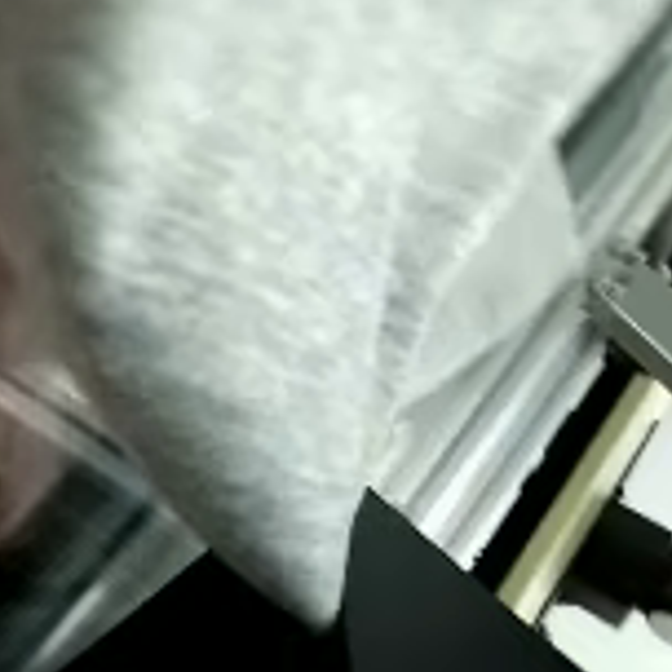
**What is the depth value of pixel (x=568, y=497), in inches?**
About 29.5 in.

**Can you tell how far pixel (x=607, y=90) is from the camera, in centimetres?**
Its depth is about 36.7 cm.

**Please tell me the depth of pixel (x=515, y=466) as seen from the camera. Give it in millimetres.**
Depth: 467 mm.

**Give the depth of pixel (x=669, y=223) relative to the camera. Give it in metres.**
I'd say 0.541 m.

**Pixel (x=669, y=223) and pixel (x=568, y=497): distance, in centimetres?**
Somewhere around 26.9 cm.

